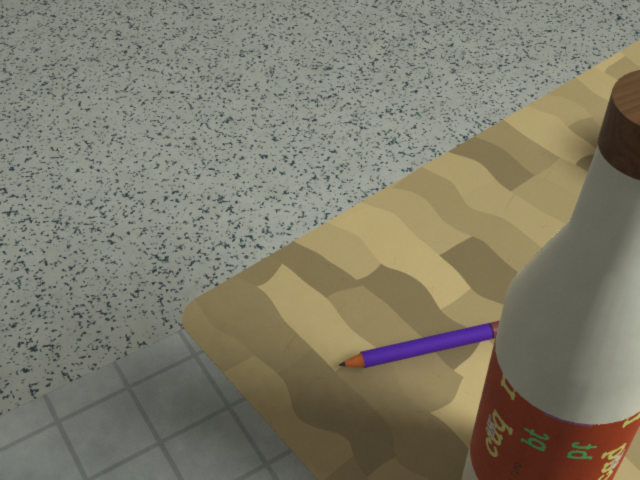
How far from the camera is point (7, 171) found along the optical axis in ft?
5.694

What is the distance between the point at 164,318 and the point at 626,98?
1300mm

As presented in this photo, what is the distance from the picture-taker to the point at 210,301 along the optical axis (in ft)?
1.590

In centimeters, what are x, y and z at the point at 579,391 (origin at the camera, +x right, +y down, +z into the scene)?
(8.6, 5.0, 28.5)

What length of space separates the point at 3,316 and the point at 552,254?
4.445 ft

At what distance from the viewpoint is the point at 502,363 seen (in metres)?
0.311

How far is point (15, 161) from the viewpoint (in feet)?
5.763

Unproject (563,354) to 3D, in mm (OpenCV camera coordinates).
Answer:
(80, 37, 281)

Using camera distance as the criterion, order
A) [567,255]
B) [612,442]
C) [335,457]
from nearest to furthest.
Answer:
[567,255]
[612,442]
[335,457]

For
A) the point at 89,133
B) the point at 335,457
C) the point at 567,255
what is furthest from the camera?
the point at 89,133

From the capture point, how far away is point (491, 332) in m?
0.460

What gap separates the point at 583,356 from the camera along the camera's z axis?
27.8 cm

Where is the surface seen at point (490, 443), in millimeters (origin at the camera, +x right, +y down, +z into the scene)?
(68, 81, 342)

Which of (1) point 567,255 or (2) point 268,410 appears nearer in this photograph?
(1) point 567,255

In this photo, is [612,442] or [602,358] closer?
[602,358]

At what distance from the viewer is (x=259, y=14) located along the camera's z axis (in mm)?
2136

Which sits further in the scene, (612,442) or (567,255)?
(612,442)

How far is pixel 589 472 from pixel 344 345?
0.552 ft

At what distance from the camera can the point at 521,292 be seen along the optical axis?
0.294m

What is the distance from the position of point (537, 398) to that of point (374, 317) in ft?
0.603

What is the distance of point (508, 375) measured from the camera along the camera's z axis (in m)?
0.308

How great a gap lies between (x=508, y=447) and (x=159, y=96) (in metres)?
1.681
